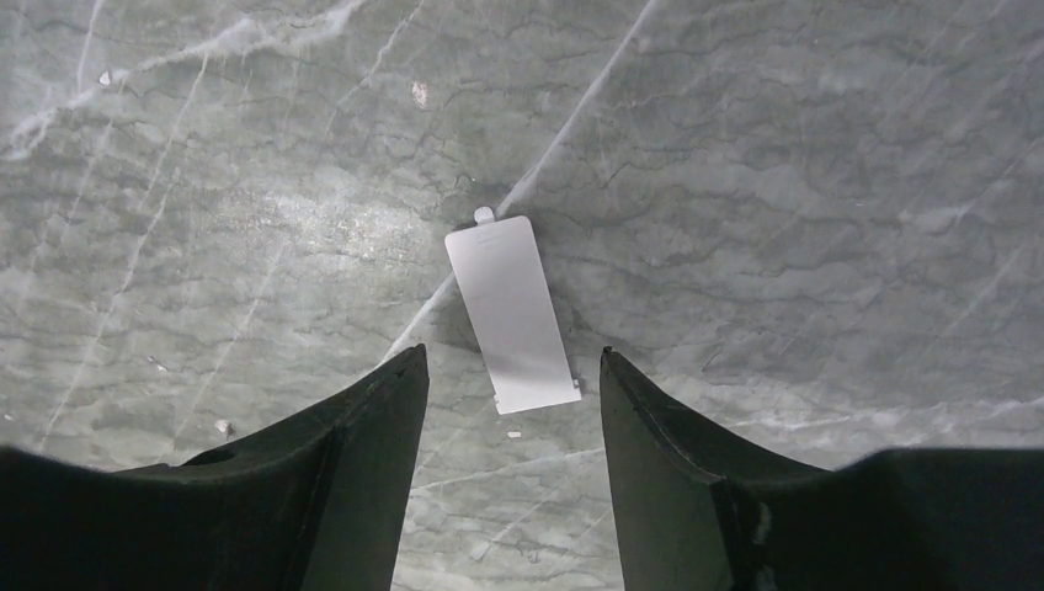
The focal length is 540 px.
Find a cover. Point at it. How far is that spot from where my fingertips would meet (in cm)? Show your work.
Where the fingertips would meet: at (510, 360), depth: about 14.9 cm
Cover: at (511, 308), depth: about 15.4 cm
Ahead = object depth - fingertip depth = 15.4 - 14.9 = 0.5 cm
Right of the fingertips: about 0.0 cm
Down from the fingertips: about -1.4 cm
Straight-line distance = sqrt(ahead^2 + right^2 + down^2) = sqrt(0.5^2 + 0.0^2 + (-1.4)^2) = 1.5 cm
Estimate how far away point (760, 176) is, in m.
0.137
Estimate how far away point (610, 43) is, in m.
0.125
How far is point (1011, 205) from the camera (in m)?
0.137
